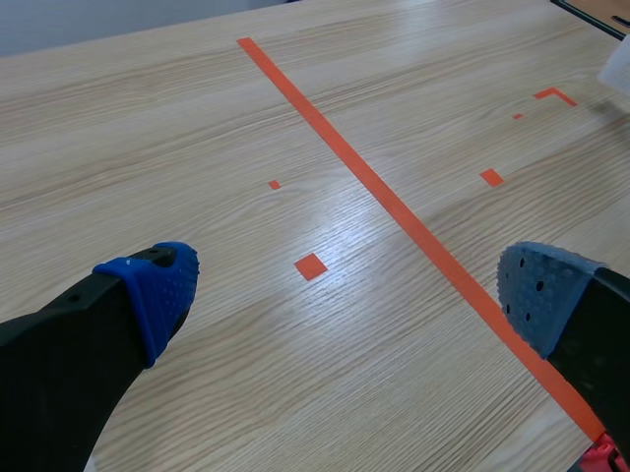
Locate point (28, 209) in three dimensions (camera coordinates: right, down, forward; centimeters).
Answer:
(-22.2, -2.5, 29.3)

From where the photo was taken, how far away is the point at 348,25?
0.47 metres

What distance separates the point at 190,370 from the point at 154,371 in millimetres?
22

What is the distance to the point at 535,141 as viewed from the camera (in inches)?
15.63

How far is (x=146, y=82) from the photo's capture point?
14.99 inches

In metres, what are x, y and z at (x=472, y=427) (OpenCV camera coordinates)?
(0.099, 0.119, 0.247)

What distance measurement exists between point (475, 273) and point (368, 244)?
0.290 ft

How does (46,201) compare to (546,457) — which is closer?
(546,457)

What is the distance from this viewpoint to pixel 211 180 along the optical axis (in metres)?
0.33

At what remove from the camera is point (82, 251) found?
0.28 m

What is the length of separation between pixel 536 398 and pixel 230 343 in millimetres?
210

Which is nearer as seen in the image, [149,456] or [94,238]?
[149,456]

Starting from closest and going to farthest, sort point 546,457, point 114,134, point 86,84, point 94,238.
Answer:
point 546,457 < point 94,238 < point 114,134 < point 86,84

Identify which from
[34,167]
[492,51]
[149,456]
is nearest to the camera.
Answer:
[149,456]

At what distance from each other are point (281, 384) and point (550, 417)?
7.10 inches

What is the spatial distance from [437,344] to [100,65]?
16.16 inches

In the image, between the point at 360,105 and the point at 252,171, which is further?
the point at 360,105

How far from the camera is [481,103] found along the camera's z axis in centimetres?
41.9

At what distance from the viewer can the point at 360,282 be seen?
29.2 cm

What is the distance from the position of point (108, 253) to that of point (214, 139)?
0.14 meters

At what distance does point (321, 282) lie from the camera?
11.36 inches

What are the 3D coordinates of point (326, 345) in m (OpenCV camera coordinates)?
(0.006, 0.070, 0.264)

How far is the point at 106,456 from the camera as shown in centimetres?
21.7
